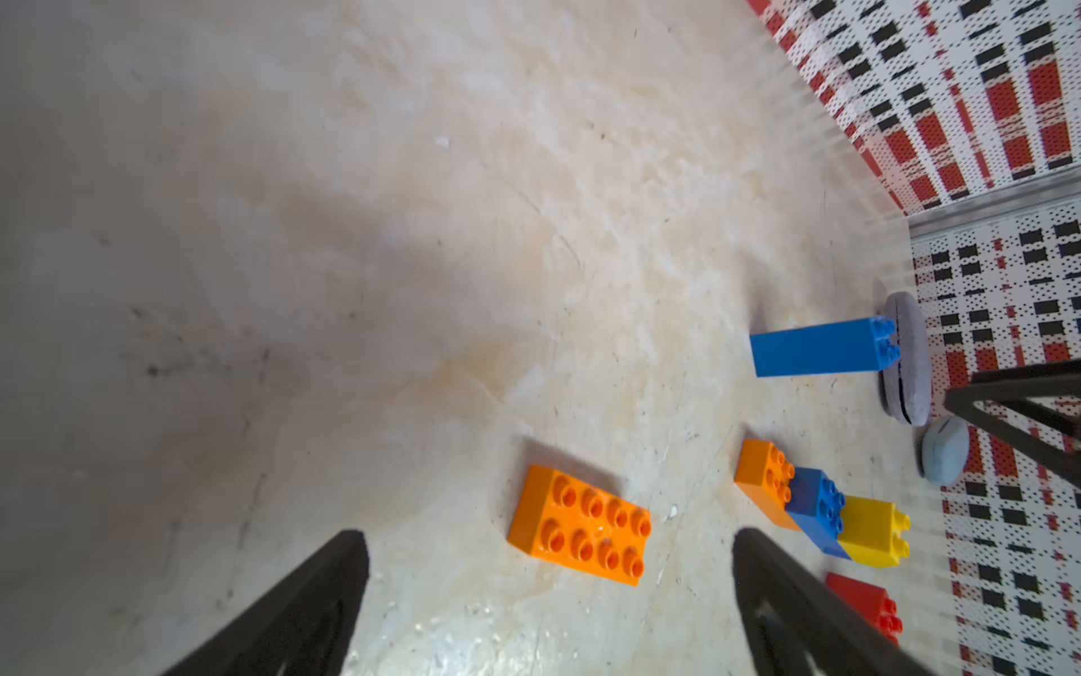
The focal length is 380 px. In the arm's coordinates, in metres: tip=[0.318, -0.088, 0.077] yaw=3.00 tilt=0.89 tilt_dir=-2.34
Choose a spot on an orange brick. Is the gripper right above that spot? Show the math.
Orange brick: at (576, 526)
Going straight down, the gripper lands at: (447, 503)
Error right in the image ≈ 0.049 m
Error up in the image ≈ -0.011 m
Image right, in the arm's axes = (cos(yaw), sin(yaw)) = (cos(3.00), sin(3.00)) = (-0.990, 0.141)
Image up, in the arm's axes = (-sin(yaw), cos(yaw)) = (-0.141, -0.990)
Move = error right × image right + error up × image up = 0.049 × (-0.990, 0.141) + (-0.011) × (-0.141, -0.990) = (-0.047, 0.018) m
New position = tip + move = (0.318, -0.088) + (-0.047, 0.018) = (0.271, -0.070) m
Length of the move = √((-0.047)² + 0.018²) = 0.050 m
Lined up (within 0.02 m)? 0.050 ≥ 0.02, so no
